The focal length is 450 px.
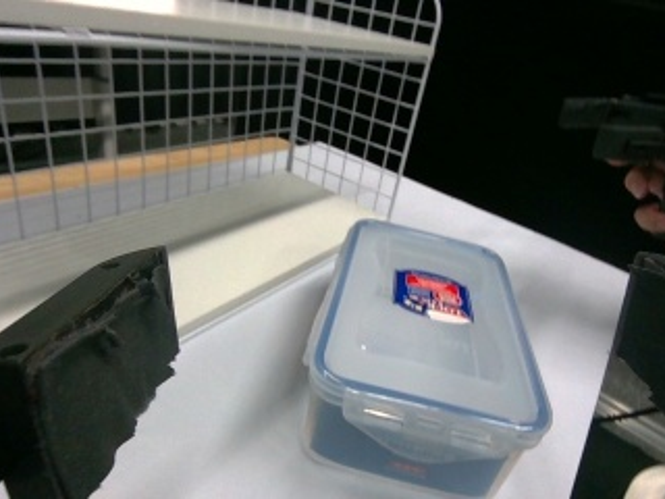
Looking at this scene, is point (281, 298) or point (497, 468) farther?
point (281, 298)

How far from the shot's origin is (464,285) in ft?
1.018

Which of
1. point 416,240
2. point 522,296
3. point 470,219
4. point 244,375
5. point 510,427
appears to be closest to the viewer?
point 510,427

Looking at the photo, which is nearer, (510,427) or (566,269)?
(510,427)

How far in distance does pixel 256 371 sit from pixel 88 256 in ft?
0.536

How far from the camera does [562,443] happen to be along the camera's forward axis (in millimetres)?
292

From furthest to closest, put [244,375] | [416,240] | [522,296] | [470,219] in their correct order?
1. [470,219]
2. [522,296]
3. [416,240]
4. [244,375]

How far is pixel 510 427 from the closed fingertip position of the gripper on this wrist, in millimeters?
140

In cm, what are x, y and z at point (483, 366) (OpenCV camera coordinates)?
(8.2, 6.4, 24.0)

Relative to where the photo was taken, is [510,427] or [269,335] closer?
[510,427]

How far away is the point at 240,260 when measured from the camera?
0.388 m

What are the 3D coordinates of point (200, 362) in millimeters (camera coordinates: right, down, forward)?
(-86, 74, 299)

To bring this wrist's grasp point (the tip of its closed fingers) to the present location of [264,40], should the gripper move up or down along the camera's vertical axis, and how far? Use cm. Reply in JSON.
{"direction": "up", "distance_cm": 12.8}

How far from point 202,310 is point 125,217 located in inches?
5.74

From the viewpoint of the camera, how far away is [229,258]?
38.7 centimetres

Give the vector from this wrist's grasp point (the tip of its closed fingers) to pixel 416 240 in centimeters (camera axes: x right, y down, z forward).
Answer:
(5.2, -1.5, 24.4)

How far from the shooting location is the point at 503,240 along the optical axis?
0.567 m

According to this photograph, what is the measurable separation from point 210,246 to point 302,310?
102 mm

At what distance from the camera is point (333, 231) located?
18.38 inches

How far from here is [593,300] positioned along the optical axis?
46.9cm

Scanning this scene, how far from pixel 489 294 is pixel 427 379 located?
0.350 ft

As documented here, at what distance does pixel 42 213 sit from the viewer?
409mm

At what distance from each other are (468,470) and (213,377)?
162 mm

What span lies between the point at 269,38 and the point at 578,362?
0.347 m

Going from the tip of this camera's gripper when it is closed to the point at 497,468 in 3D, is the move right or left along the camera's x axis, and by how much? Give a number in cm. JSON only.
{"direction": "right", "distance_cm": 6.9}

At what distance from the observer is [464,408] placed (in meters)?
0.213

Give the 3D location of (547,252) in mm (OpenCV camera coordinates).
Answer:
(273, 4, 558)
